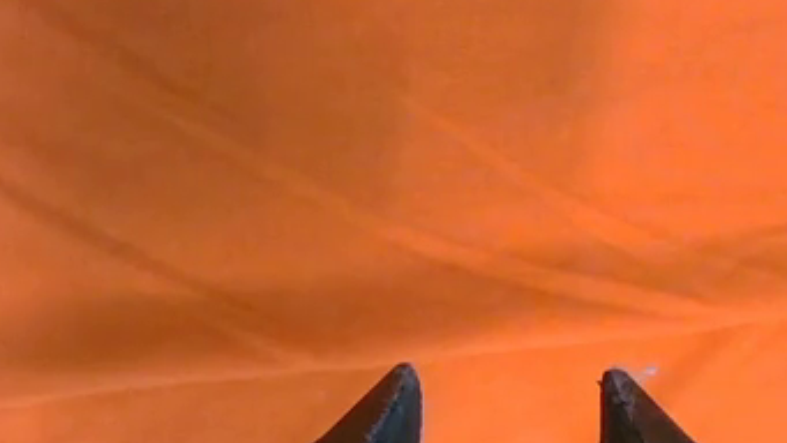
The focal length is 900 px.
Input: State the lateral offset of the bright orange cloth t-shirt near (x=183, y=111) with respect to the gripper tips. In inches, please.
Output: left: 2.4
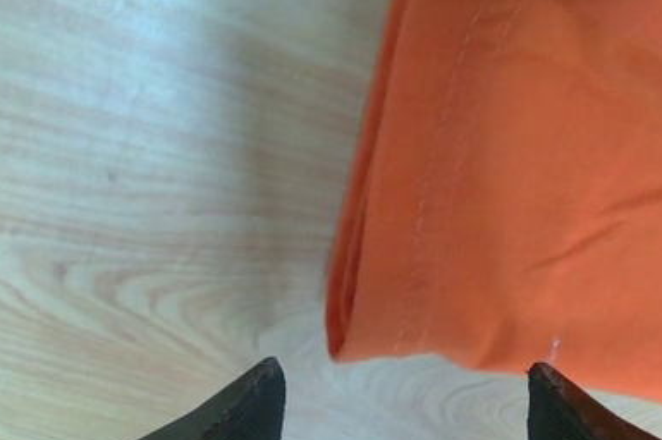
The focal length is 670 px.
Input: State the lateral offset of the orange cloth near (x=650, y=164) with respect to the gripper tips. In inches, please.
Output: right: 2.0
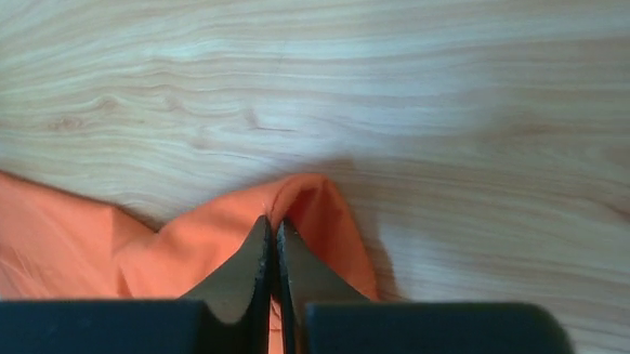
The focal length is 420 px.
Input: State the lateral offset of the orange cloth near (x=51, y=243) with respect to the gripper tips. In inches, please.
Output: left: 7.6
